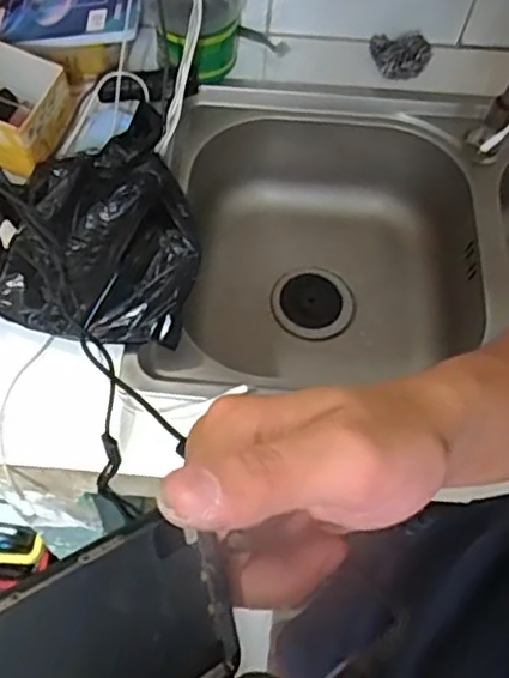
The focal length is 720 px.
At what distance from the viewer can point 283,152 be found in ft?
2.966

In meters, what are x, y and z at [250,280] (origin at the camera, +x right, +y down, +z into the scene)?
(-0.006, -0.080, 0.950)

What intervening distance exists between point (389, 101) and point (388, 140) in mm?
47

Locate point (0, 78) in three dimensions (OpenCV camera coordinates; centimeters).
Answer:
(-29.6, -30.4, 79.1)

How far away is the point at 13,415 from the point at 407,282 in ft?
1.653

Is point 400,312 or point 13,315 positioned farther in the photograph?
point 400,312

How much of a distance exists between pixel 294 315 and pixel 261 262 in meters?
0.095

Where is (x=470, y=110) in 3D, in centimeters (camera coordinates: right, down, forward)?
(25.7, -27.5, 85.1)

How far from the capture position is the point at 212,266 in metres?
0.936

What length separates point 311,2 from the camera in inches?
48.85

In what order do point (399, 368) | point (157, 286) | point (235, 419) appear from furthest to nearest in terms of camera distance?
point (399, 368) → point (157, 286) → point (235, 419)

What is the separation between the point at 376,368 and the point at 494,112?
1.057ft

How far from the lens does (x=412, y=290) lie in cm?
90.3

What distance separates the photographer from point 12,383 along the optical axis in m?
0.678

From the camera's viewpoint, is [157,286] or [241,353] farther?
[241,353]

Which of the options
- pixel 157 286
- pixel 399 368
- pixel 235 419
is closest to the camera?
pixel 235 419

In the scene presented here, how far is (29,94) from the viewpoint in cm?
79.6

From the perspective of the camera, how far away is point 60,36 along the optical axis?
30.04 inches

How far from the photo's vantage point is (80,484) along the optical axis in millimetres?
698

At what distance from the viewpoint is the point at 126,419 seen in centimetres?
68.6

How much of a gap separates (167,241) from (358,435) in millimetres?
481

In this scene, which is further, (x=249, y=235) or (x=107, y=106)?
(x=249, y=235)

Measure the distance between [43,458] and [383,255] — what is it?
510 millimetres
